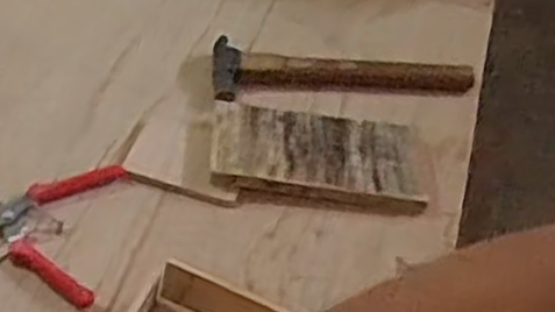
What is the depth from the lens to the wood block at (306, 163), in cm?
88.3
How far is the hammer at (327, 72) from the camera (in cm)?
98.8
